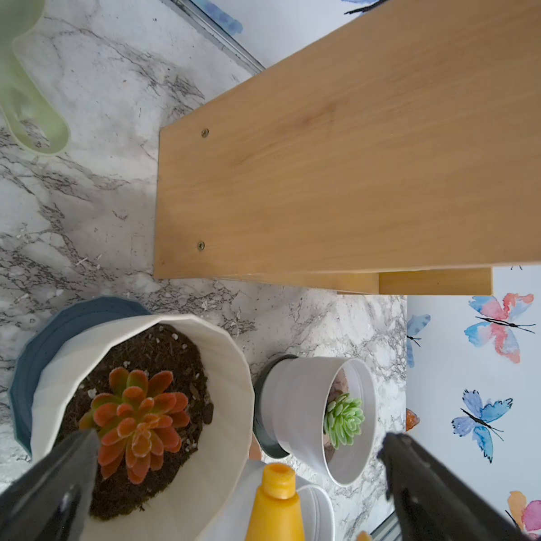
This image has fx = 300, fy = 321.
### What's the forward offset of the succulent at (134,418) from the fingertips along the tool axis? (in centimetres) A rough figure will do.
Approx. 7cm.

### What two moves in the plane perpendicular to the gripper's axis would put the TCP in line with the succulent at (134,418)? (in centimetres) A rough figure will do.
Move the gripper 6cm to the left and 7cm down.

